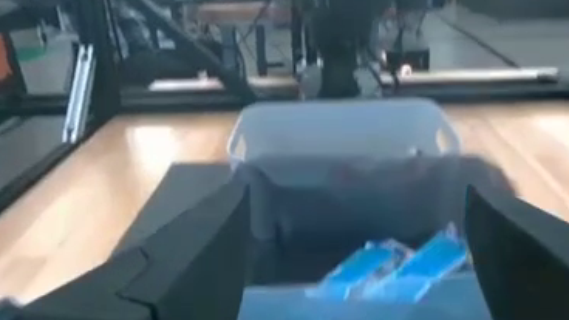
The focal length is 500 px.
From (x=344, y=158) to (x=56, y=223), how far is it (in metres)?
0.288

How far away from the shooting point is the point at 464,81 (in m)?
0.813

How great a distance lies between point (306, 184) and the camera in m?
0.420

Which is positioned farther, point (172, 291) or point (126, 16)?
point (126, 16)

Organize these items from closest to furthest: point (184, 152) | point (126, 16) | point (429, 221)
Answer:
1. point (429, 221)
2. point (184, 152)
3. point (126, 16)

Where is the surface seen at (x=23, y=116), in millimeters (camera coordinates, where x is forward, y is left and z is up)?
(822, 413, 70)

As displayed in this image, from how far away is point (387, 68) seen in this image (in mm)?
781

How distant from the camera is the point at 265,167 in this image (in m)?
0.415

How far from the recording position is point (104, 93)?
78.1cm

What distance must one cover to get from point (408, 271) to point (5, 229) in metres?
0.382

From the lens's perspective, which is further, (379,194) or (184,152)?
(184,152)

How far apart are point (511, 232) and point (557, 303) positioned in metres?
0.015

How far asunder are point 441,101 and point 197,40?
385 millimetres

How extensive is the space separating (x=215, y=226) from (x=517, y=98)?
2.532ft

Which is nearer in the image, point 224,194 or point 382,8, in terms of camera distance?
point 224,194

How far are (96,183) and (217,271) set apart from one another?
536mm

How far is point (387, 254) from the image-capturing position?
0.374 meters

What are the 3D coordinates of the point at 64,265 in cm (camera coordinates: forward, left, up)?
(43.5, 18.2, -8.6)

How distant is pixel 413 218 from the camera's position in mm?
415

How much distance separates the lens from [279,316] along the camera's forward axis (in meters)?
0.280

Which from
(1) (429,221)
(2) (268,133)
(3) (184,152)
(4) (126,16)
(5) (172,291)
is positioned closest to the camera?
(5) (172,291)

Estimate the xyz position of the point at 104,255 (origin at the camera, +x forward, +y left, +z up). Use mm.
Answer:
(443, 152, -81)

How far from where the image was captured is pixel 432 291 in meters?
0.270
